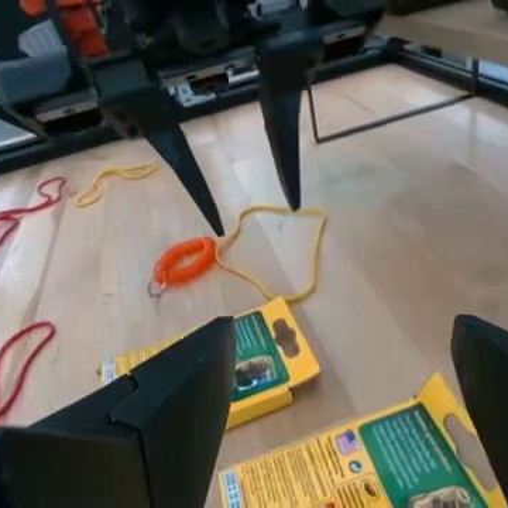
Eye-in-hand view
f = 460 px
How far should I advance the hand so its fingertips are level with the green label at pixel (419, 470)? Give it in cm.
Answer: 5.4
How far to the left or right of where the gripper is pointing is the green label at pixel (419, 470)? Give it in cm. Count left as positive.
Answer: -4.0
in the cam frame, jaws up or down toward the green label at pixel (419, 470)
Answer: down
